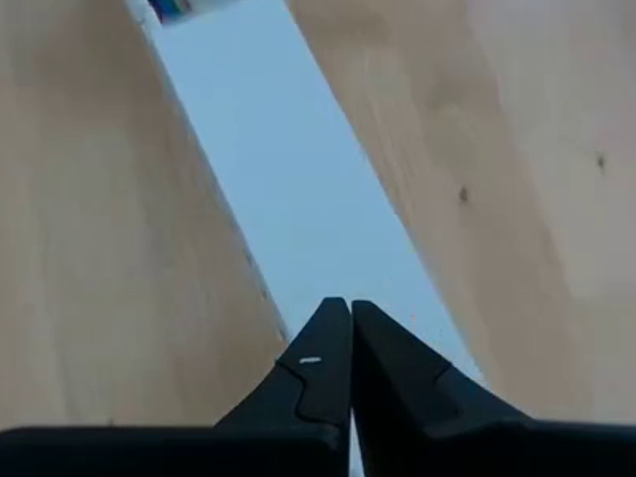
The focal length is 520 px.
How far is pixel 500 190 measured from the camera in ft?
0.81

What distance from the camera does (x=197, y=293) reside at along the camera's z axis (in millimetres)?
216

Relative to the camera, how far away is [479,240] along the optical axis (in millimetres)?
238

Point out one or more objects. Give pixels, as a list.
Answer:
- white cover [290,155]

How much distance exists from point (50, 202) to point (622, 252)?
261mm

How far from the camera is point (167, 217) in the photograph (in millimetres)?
222

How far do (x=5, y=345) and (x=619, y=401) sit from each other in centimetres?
25.9

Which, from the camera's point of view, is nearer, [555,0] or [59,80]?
[59,80]

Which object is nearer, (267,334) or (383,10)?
(267,334)

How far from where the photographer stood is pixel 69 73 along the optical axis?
233mm

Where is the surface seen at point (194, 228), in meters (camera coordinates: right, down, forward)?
(-0.054, -0.004, 0.222)

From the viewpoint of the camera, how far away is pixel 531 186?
0.25 meters

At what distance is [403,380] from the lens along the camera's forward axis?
7.1 cm

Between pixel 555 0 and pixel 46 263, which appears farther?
pixel 555 0

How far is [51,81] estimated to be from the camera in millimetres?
231

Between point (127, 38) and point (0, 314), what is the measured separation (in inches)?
5.41

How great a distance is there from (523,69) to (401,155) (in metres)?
0.08

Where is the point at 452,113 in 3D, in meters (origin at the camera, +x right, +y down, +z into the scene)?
(0.065, -0.061, 0.254)
